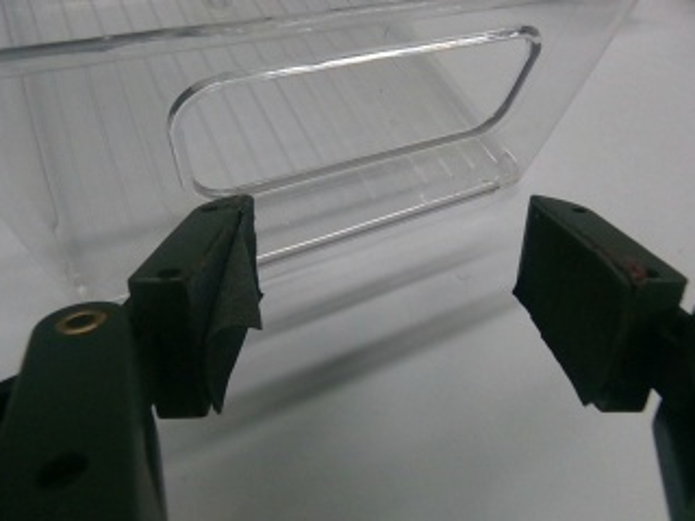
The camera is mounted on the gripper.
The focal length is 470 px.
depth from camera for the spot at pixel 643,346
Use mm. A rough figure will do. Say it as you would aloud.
seventy-four millimetres
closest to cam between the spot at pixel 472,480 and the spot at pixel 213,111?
the spot at pixel 472,480
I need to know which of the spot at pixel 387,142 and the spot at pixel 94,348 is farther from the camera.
the spot at pixel 387,142
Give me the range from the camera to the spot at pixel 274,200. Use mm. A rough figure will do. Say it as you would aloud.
one hundred fifty-three millimetres
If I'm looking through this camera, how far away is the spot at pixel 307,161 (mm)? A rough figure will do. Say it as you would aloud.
one hundred sixty-four millimetres
